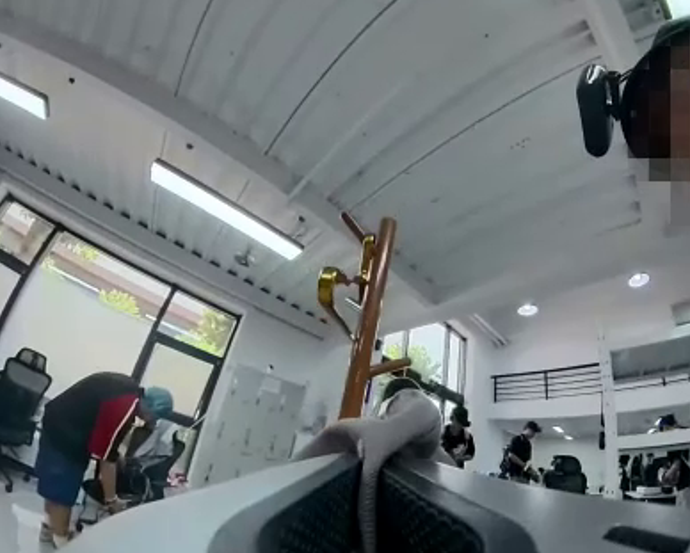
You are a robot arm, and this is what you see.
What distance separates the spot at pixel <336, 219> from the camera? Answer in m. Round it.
2.1m.

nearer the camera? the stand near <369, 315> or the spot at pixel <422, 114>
The stand near <369, 315>.

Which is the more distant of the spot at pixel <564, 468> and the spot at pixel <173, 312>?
The spot at pixel <173, 312>.

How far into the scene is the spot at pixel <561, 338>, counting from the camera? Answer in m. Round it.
5.3m.

